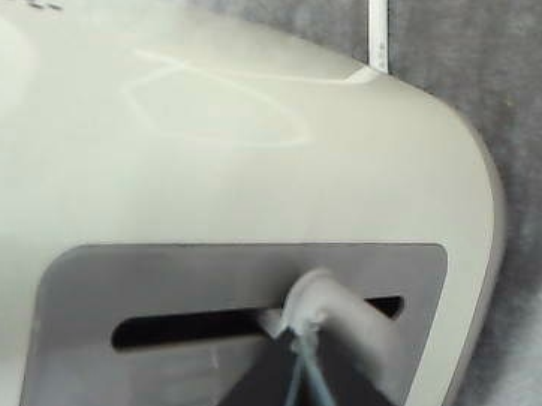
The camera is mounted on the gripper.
Point 30,258 has a depth from the camera of 0.113 meters.
Point 466,159 and point 68,119 sit about 0.113 meters from each other.
Point 446,185 has a depth from the camera of 0.178 meters.
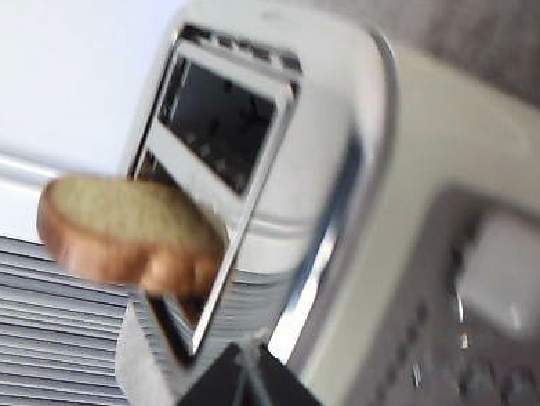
Point 28,151 has a depth from the camera of 0.979 meters.
Point 234,225 and point 28,151 sit about 0.836 meters from each other.
Point 234,225 has a depth from the camera of 0.232 meters.
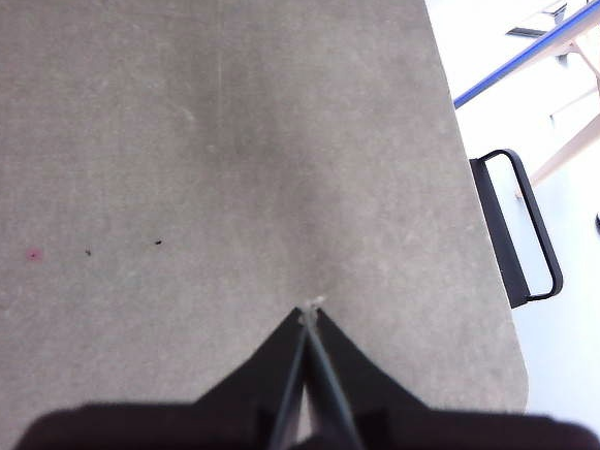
Point 547,333 has a depth from the camera of 1.682 meters.
Point 254,367 and point 415,240 sit about 0.431 meters from each other.
Point 254,367 has a depth from the camera of 0.092 meters.
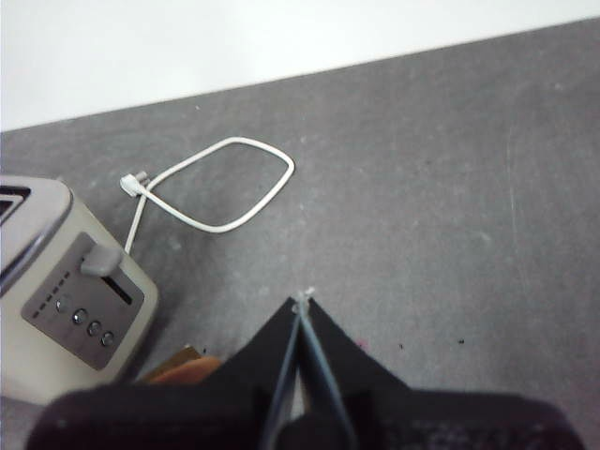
Point 194,300 has a depth from the camera of 0.476 meters.
Point 520,132 and point 194,300 sit about 0.445 meters from each other.
Point 456,285 has a depth from the camera of 0.413 meters.
